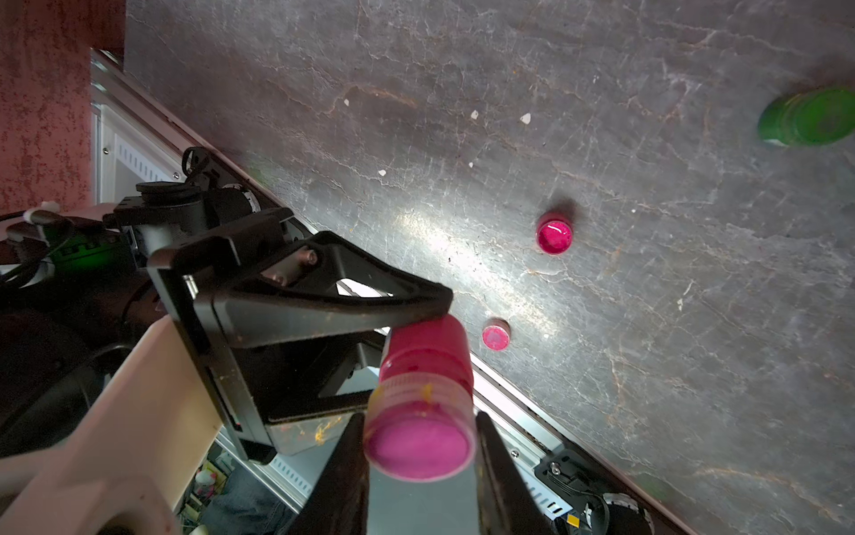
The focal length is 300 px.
estimated width of the pink lid @ 419,445: 0.030 m
the pink lid @ 419,445 depth (from camera): 0.082 m
